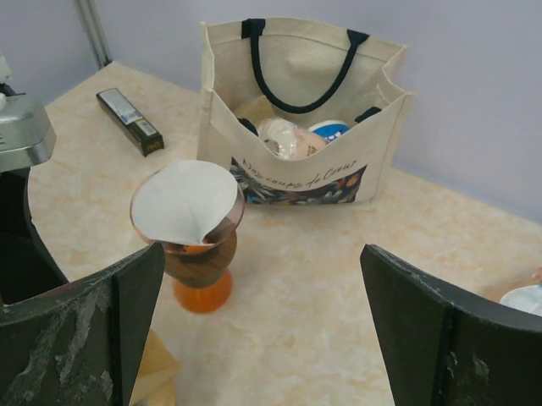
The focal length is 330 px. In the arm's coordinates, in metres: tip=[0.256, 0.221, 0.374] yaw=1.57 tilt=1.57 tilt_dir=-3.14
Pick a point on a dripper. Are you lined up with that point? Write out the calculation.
Dripper: at (234, 211)
Where the gripper would land, going straight down: (239, 400)
Gap right in the picture ≈ -0.019 m
Gap up in the picture ≈ 0.127 m
Picture right, in the arm's axes = (cos(yaw), sin(yaw)) = (cos(1.57), sin(1.57)) = (0.001, 1.000)
Picture up, in the arm's axes = (-sin(yaw), cos(yaw)) = (-1.000, 0.001)
Move = gap right × picture right + gap up × picture up = -0.019 × (0.001, 1.000) + 0.127 × (-1.000, 0.001) = (-0.127, -0.019) m
Target = tip + move = (0.256, 0.221) + (-0.127, -0.019) = (0.129, 0.202) m
Length of the move = √((-0.127)² + (-0.019)²) = 0.128 m
Lined up (within 0.02 m)? 0.128 ≥ 0.02, so no
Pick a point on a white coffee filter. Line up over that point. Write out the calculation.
White coffee filter: at (181, 202)
Where the gripper would land, going straight down: (239, 400)
Gap right in the picture ≈ -0.078 m
Gap up in the picture ≈ 0.158 m
Picture right, in the arm's axes = (cos(yaw), sin(yaw)) = (cos(1.57), sin(1.57)) = (0.001, 1.000)
Picture up, in the arm's axes = (-sin(yaw), cos(yaw)) = (-1.000, 0.001)
Move = gap right × picture right + gap up × picture up = -0.078 × (0.001, 1.000) + 0.158 × (-1.000, 0.001) = (-0.158, -0.078) m
Target = tip + move = (0.256, 0.221) + (-0.158, -0.078) = (0.098, 0.143) m
Length of the move = √((-0.158)² + (-0.078)²) = 0.176 m
Already lined up (within 0.02 m)? 0.176 ≥ 0.02, so no
